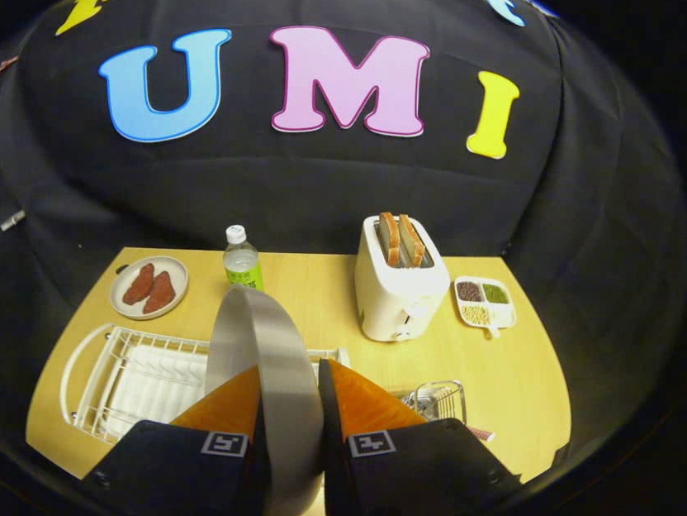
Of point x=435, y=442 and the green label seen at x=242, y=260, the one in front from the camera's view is point x=435, y=442.
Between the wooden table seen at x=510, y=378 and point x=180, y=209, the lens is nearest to the wooden table seen at x=510, y=378.
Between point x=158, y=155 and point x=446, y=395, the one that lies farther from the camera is point x=158, y=155.
